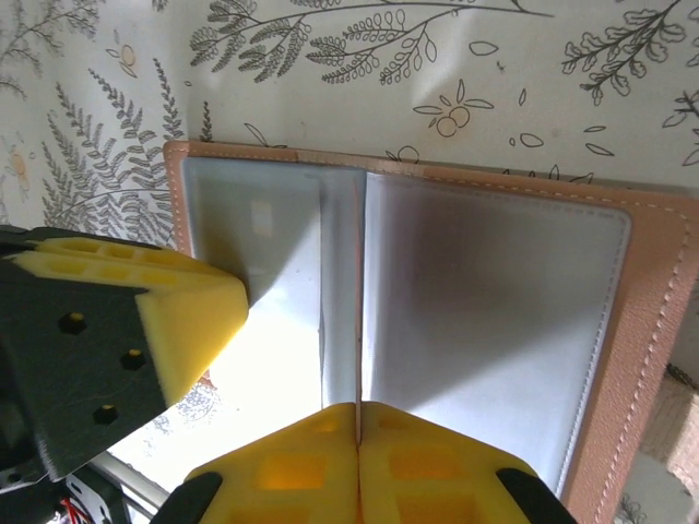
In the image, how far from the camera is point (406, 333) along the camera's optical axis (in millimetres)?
125

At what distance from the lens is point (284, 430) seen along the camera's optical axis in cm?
7.7

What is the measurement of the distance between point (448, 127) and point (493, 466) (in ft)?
0.252

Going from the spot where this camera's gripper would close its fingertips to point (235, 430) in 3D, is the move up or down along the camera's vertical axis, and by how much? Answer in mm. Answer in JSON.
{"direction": "down", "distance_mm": 44}

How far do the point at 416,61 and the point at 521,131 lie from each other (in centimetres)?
3.1

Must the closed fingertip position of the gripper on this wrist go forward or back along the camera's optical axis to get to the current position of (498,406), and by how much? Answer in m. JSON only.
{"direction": "forward", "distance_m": 0.023}

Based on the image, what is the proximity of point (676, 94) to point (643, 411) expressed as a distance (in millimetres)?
69

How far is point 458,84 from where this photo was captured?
0.101 m

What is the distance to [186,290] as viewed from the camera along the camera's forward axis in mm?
122

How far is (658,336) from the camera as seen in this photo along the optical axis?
3.62 inches

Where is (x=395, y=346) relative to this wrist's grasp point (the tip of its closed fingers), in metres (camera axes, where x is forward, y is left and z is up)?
(0.035, -0.012, 0.010)

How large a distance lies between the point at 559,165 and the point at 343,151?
0.058 meters

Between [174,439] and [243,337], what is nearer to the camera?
[243,337]

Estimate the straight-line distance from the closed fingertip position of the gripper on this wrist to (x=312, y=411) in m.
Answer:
0.070

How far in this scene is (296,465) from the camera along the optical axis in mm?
71

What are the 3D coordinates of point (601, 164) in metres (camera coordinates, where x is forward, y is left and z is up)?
(0.091, -0.054, 0.021)

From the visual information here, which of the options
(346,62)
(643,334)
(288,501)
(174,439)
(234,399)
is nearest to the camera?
(288,501)

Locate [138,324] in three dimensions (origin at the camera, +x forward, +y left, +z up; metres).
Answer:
(0.112, 0.056, -0.017)

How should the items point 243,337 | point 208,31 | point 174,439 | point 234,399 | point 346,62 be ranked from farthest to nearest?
point 174,439, point 234,399, point 243,337, point 208,31, point 346,62

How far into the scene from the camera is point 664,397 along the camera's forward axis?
0.321 feet

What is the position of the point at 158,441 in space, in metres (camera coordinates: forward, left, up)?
(0.247, 0.113, -0.105)

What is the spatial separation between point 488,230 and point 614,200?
0.027 metres

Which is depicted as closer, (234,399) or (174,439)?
(234,399)

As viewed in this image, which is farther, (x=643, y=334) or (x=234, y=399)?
(x=234, y=399)

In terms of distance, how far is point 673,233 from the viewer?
8.6cm

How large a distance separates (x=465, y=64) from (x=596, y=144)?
3.4 cm

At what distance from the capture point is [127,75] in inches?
6.41
